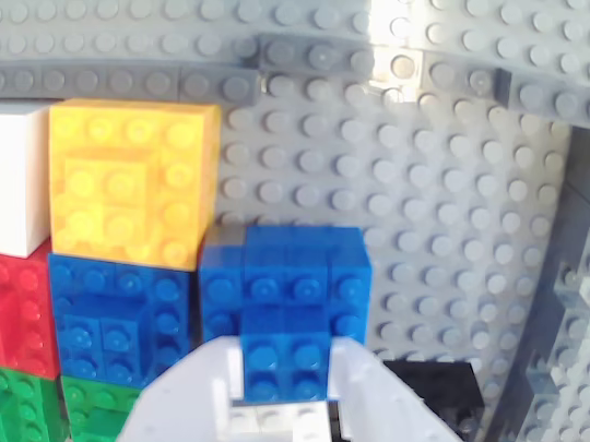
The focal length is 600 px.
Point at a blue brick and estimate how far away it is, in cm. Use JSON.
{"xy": [120, 313], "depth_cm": 11.7}
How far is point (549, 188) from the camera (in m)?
0.126
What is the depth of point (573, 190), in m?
0.120
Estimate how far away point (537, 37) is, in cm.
11.4
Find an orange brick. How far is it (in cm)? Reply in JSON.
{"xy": [134, 164], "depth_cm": 10.7}
